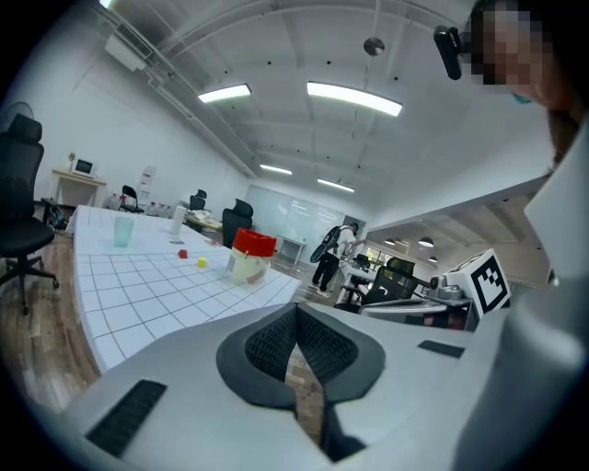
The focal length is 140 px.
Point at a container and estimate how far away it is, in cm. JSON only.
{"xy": [252, 250], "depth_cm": 52.5}
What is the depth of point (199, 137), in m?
3.10
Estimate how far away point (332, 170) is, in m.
4.83
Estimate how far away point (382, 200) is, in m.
4.57
